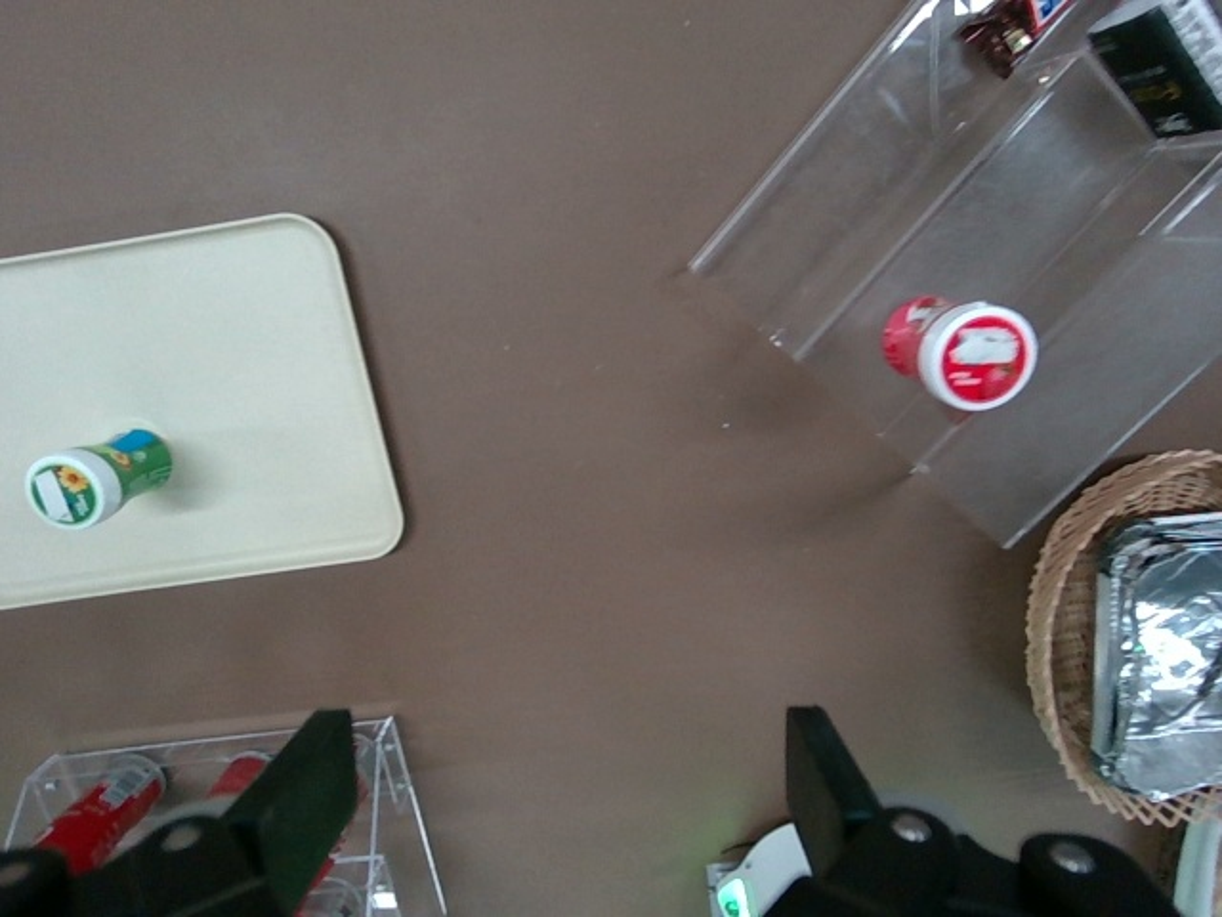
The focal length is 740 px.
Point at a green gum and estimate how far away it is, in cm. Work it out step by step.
Pixel: (96, 478)
Edges: (90, 446), (111, 517)
Size in the image = √((111 - 90)² + (517 - 446)²) = 74 px
Actual size ≈ 5.2 cm
Depth = focal length · actual size / size in the image = 740 · 5.2 / 74 = 52.0 cm
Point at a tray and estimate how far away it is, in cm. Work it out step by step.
Pixel: (212, 325)
Edges: (158, 236), (205, 581)
Size in the image = √((205 - 158)² + (581 - 236)²) = 348 px
Actual size ≈ 27.2 cm
Depth = focal length · actual size / size in the image = 740 · 27.2 / 348 = 57.8 cm
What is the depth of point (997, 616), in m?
0.61
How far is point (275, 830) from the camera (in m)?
0.11
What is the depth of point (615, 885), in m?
0.69
